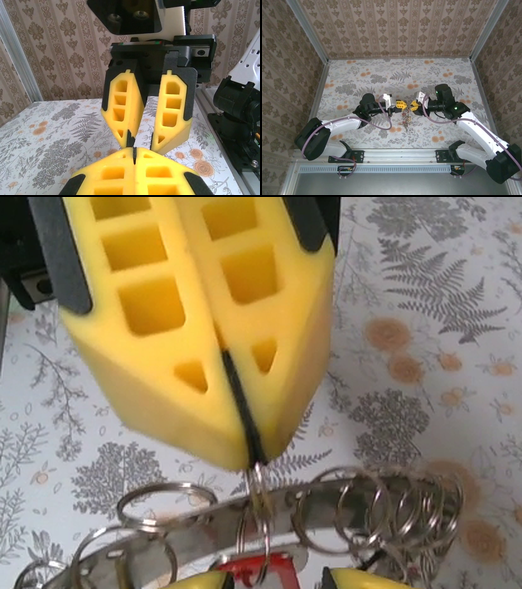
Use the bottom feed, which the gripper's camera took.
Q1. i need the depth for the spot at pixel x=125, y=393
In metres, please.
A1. around 0.092 m

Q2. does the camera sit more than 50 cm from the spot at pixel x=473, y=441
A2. no

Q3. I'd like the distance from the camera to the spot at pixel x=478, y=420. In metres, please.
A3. around 0.367 m

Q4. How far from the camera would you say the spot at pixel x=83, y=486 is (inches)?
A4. around 13.2 in

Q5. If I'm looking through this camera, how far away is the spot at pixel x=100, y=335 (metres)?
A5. around 0.085 m

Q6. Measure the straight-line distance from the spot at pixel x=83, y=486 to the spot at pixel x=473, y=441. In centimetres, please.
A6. around 27.9 cm

